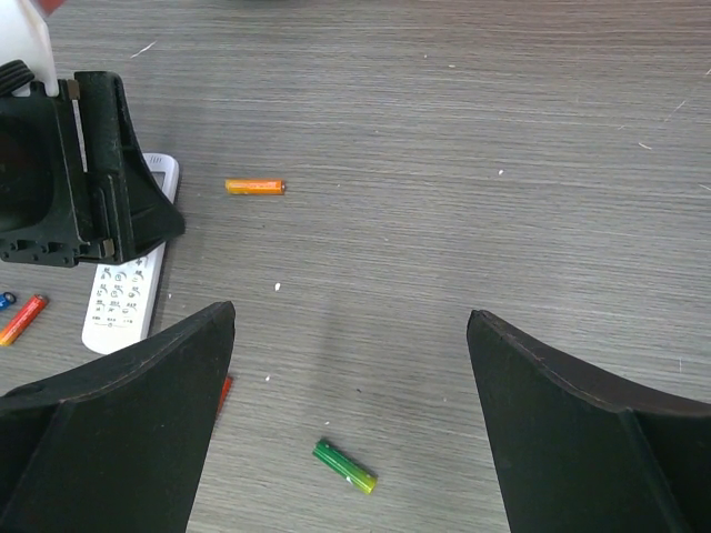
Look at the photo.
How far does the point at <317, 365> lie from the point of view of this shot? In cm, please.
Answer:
28.6 cm.
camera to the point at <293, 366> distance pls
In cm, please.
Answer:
28.8 cm.
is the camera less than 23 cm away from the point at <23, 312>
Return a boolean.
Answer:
False
